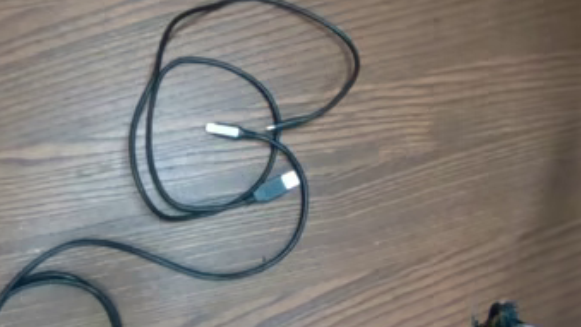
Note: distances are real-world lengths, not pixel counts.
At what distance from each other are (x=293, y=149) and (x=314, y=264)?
0.329ft

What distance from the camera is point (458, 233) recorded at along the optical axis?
52.9cm

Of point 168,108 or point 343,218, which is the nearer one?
point 168,108

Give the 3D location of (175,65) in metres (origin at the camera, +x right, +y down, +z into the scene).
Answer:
(-0.101, -0.085, 0.476)

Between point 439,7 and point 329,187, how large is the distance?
0.212 m

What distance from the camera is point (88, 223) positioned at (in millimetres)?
438

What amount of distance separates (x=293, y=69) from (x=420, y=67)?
12.4 cm

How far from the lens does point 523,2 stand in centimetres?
58.5

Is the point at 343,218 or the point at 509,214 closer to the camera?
the point at 343,218

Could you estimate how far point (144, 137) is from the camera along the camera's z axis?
461mm

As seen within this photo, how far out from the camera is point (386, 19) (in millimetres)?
540

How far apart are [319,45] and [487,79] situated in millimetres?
169

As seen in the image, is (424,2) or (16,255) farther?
(424,2)

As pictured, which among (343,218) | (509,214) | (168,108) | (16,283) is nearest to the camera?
(16,283)

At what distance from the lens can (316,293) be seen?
48.4 centimetres

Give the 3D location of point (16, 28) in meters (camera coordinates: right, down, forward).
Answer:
(-0.232, -0.115, 0.442)

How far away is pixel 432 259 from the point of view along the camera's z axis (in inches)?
20.40

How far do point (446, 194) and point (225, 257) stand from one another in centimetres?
21.1

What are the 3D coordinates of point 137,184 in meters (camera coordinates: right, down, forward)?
(-0.127, 0.017, 0.452)

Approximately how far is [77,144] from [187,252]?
12.8cm

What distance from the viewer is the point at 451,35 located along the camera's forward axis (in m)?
0.556

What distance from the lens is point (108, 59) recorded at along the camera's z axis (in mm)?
461

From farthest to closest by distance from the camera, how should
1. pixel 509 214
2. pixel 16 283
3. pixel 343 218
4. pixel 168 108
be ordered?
pixel 509 214 > pixel 343 218 > pixel 168 108 > pixel 16 283
